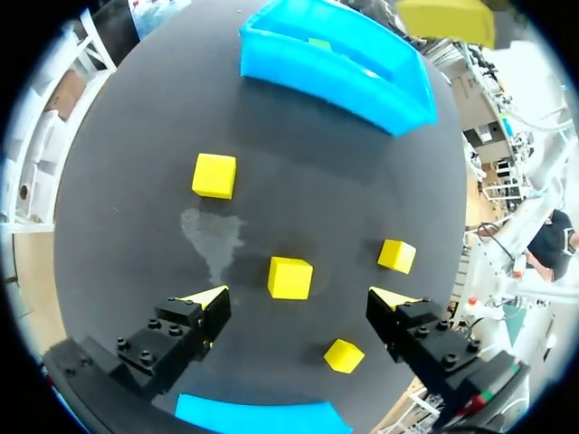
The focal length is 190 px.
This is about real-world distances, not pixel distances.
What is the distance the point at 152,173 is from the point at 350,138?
0.711 feet

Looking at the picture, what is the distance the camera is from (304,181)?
0.605ft

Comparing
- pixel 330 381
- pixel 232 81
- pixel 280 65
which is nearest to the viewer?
pixel 280 65

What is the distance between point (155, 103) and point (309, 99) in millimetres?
181

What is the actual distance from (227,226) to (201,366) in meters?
0.164

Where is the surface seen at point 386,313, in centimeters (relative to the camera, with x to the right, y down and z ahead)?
(4.3, 4.5, 7.8)

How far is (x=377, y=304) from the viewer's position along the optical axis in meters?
0.089

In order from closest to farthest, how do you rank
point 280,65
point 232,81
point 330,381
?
1. point 280,65
2. point 232,81
3. point 330,381

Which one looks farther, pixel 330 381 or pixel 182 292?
pixel 330 381

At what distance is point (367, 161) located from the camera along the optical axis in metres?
0.208

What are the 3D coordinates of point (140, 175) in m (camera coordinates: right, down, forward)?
(-0.155, -0.044, 0.136)

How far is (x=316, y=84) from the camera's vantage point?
163 millimetres

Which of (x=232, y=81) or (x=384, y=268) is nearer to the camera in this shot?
(x=232, y=81)

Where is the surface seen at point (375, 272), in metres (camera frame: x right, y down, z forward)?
(0.093, 0.062, 0.209)

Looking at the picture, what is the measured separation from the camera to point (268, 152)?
0.175m

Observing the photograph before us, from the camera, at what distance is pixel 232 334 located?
6.25 inches

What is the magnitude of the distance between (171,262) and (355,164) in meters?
0.218

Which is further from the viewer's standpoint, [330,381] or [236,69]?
[330,381]

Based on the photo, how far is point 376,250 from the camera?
0.685 feet

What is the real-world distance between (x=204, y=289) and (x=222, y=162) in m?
0.115

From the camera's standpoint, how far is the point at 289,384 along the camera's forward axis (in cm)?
17.3

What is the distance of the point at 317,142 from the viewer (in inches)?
7.48

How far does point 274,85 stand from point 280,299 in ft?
0.762
